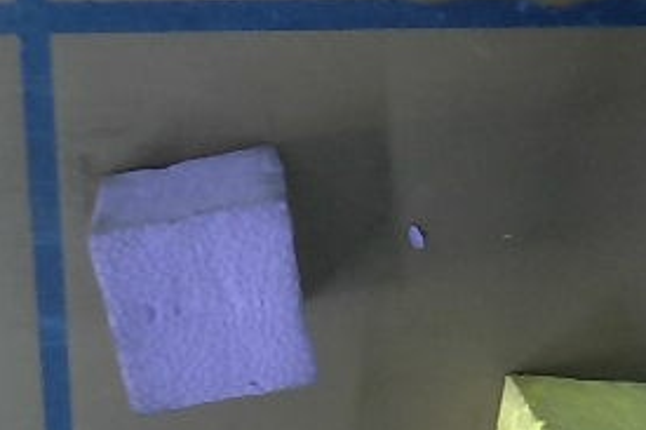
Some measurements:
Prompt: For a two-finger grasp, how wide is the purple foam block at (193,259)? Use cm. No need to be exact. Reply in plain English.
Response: A grasp on the purple foam block at (193,259) requires a jaw opening of about 5 cm.

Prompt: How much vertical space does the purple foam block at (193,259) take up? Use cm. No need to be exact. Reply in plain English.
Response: As it sits, the purple foam block at (193,259) is 6 cm tall.

